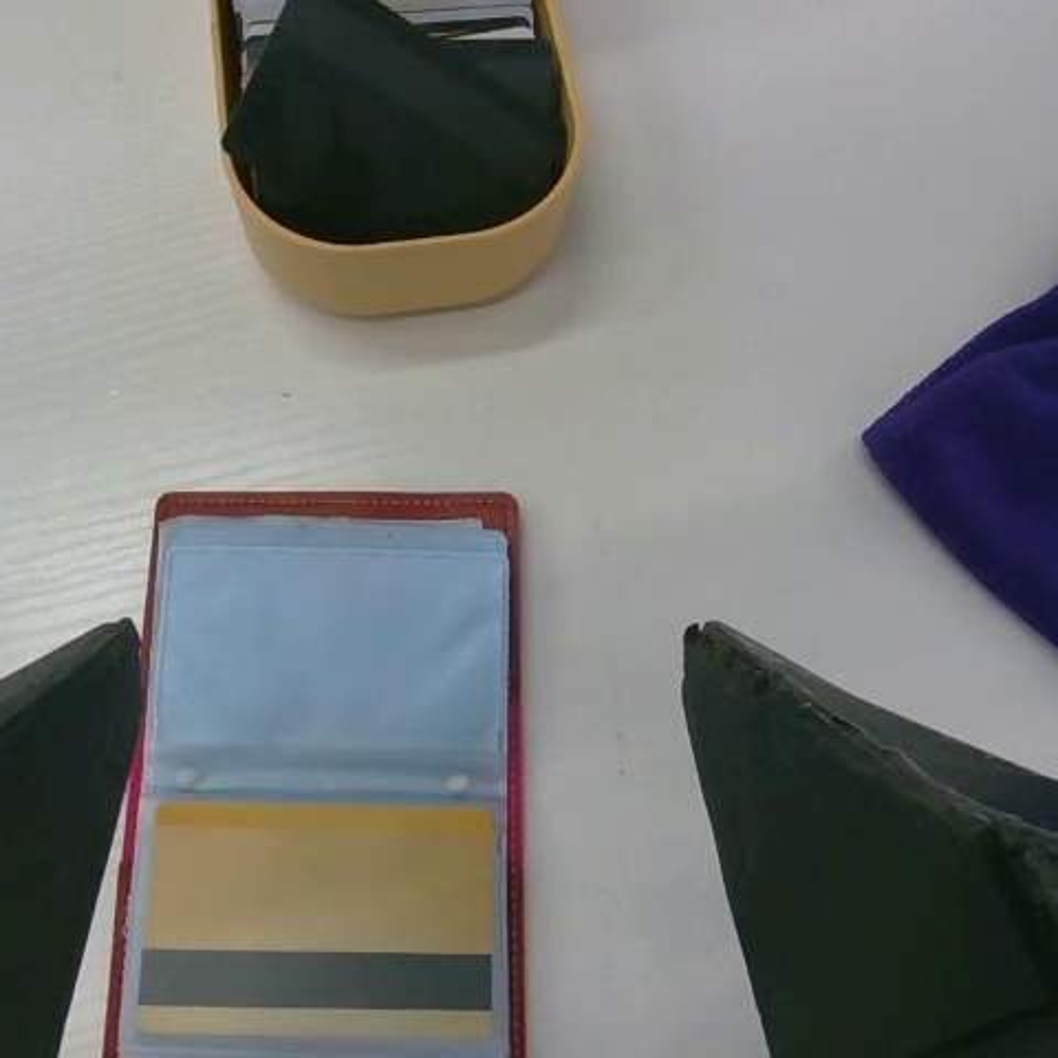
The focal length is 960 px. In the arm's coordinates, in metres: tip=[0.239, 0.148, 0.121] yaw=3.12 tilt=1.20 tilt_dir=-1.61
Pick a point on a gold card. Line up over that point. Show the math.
Gold card: pixel (318, 884)
Going straight down, the gripper lands at: (404, 717)
Gap right in the picture ≈ -0.021 m
Gap up in the picture ≈ -0.040 m
Picture right, in the arm's axes = (cos(yaw), sin(yaw)) = (cos(3.12), sin(3.12)) = (-1.000, 0.022)
Picture up, in the arm's axes = (-sin(yaw), cos(yaw)) = (-0.022, -1.000)
Move = gap right × picture right + gap up × picture up = -0.021 × (-1.000, 0.022) + (-0.040) × (-0.022, -1.000) = (0.022, 0.040) m
New position = tip + move = (0.239, 0.148) + (0.022, 0.040) = (0.261, 0.188) m
Length of the move = √(0.022² + 0.040²) = 0.046 m
Lined up before the move (within 0.02 m)? 0.046 ≥ 0.02, so no
